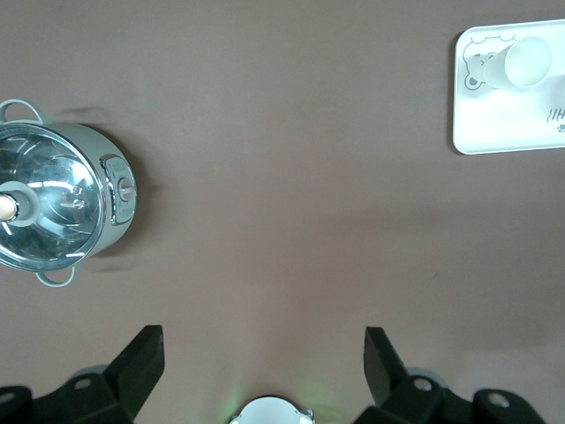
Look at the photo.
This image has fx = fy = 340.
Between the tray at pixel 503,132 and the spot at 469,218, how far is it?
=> 17.2 centimetres
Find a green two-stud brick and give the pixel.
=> Green two-stud brick not visible
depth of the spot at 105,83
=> 62.4 centimetres
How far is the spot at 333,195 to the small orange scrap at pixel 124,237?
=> Not in view
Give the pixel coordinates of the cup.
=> 527,64
